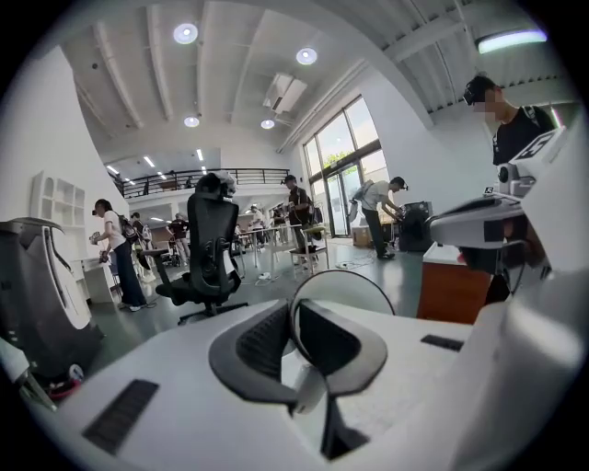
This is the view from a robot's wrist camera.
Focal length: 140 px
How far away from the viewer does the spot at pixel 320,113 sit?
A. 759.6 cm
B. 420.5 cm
B
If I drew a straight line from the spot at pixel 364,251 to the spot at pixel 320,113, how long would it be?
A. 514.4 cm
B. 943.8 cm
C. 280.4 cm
A
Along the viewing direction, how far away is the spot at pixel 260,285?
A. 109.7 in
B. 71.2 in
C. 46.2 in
B
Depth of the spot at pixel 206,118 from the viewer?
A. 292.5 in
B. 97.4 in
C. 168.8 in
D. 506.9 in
C
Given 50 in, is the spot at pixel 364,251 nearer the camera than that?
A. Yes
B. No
B
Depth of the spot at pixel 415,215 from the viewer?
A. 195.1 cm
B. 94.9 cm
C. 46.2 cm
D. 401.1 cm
A
